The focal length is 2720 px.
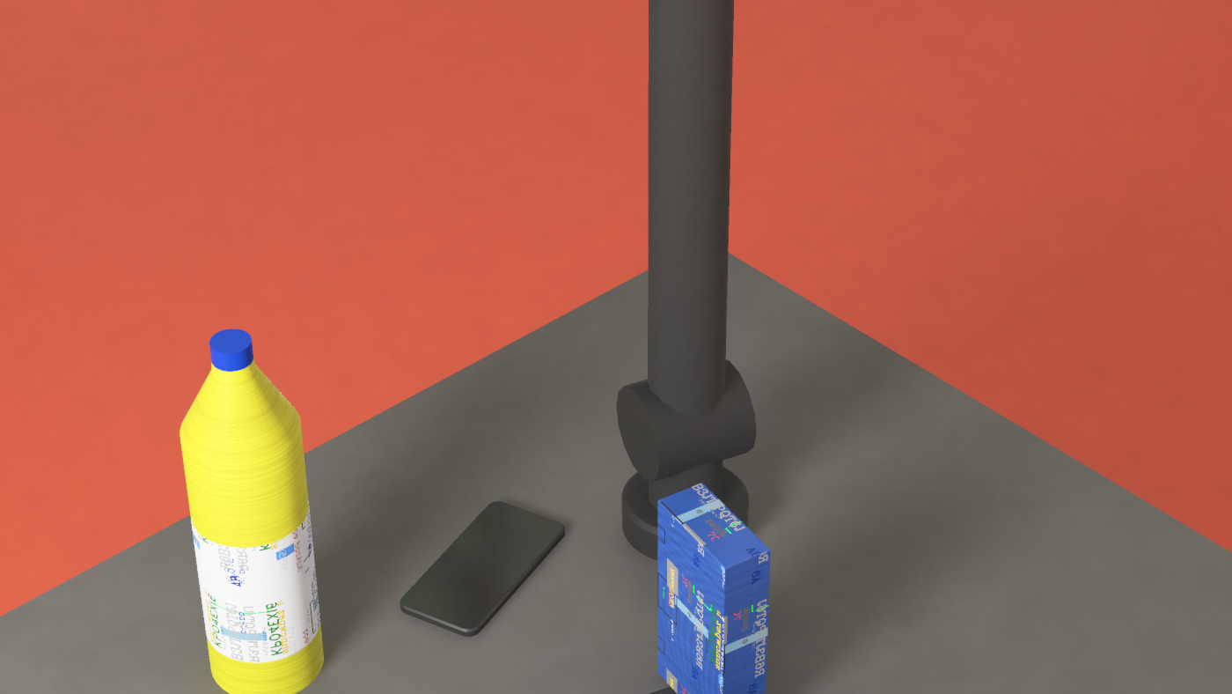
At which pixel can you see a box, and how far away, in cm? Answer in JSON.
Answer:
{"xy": [710, 597], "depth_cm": 197.9}

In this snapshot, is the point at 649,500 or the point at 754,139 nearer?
the point at 649,500

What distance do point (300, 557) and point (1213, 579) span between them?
2.415 feet

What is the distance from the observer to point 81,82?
157.61 inches

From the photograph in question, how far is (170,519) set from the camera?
10.512 feet

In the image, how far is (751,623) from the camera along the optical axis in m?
1.99

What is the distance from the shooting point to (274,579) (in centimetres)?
202.1

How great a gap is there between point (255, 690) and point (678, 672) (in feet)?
1.06

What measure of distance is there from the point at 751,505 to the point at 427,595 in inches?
11.40

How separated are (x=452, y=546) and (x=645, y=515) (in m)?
0.16

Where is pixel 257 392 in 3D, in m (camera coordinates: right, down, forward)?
(-0.257, 0.032, 1.951)

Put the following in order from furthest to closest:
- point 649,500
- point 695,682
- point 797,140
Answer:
point 797,140
point 649,500
point 695,682

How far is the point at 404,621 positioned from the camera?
2161 millimetres

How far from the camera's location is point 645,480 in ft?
7.36

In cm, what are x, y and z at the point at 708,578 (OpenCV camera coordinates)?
(6.7, 16.7, 197.1)

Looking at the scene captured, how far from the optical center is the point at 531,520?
7.367 feet

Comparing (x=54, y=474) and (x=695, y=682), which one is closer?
(x=695, y=682)

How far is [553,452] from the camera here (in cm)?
233.1
